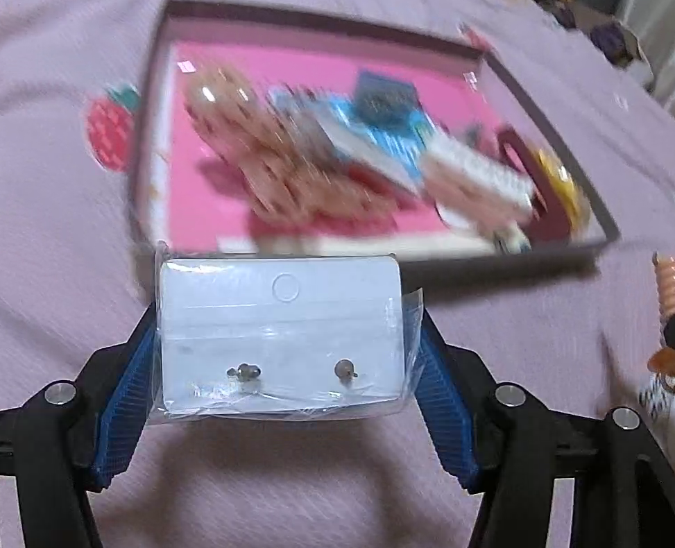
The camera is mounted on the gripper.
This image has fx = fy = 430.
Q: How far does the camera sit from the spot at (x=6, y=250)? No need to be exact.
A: 0.16 metres
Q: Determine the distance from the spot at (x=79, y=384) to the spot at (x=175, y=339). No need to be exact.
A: 0.03 metres
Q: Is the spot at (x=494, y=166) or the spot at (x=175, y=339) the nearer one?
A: The spot at (x=175, y=339)
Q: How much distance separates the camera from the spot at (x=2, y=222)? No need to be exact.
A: 0.16 metres
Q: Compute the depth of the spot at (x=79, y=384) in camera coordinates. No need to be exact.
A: 0.08 metres
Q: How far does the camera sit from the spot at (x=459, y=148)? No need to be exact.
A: 0.24 metres
